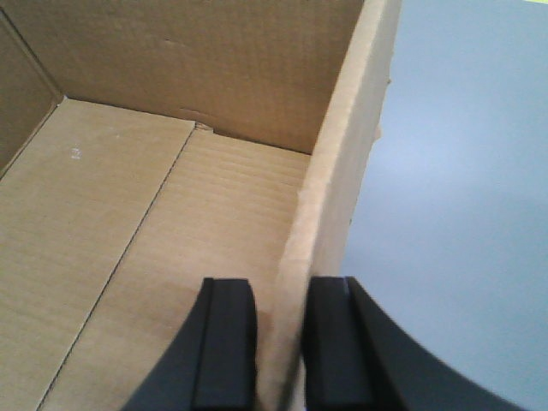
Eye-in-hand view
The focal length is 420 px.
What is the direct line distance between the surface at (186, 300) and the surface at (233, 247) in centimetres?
~4.9 cm
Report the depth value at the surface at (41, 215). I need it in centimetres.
~33.8 cm
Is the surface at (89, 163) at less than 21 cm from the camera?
no
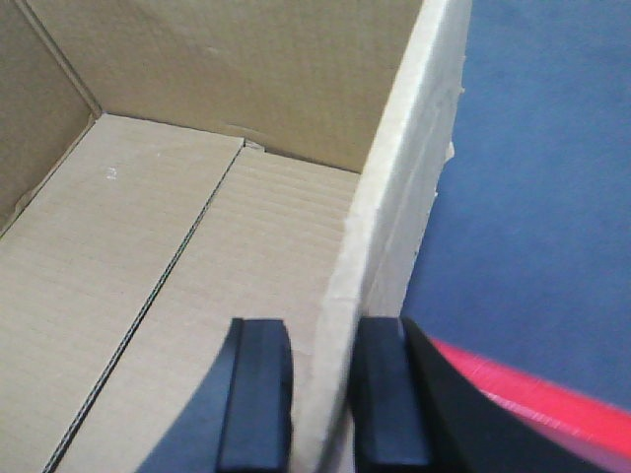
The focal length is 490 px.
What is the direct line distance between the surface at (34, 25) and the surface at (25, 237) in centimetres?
~14.7 cm
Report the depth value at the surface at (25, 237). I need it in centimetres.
~35.3 cm
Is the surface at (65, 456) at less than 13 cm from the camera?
no
